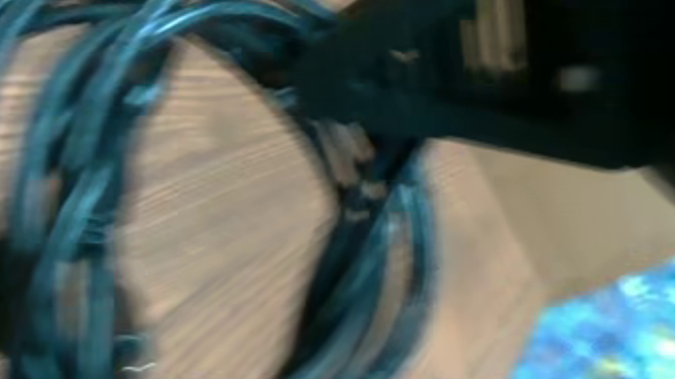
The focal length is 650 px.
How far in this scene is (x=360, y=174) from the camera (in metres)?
0.165

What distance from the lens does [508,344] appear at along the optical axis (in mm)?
784

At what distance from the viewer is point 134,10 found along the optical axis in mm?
128

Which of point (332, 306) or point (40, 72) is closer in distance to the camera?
point (332, 306)

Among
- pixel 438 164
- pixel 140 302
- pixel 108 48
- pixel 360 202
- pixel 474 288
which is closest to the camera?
pixel 108 48

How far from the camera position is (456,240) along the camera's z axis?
80.1 centimetres

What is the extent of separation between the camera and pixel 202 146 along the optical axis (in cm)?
51.4

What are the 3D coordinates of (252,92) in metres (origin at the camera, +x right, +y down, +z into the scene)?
(-0.076, -0.087, 0.598)

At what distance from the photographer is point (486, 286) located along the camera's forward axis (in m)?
0.811

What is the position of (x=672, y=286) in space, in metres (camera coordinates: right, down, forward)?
(0.481, 0.139, 0.901)

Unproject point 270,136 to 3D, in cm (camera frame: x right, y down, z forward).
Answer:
(-5.9, -4.7, 59.1)

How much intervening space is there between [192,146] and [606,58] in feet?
1.323

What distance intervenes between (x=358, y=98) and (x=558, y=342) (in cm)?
95.8

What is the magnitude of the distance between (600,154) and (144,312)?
32.3cm

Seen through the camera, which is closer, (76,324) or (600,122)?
(76,324)

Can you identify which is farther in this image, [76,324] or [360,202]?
[360,202]

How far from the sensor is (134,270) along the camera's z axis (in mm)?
412

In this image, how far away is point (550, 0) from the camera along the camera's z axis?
5.50 inches

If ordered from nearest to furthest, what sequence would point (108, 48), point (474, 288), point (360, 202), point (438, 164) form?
point (108, 48), point (360, 202), point (474, 288), point (438, 164)

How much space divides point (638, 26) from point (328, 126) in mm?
73

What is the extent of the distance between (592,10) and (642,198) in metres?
0.849

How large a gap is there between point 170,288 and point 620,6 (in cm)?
35.5

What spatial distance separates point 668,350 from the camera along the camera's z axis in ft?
3.030
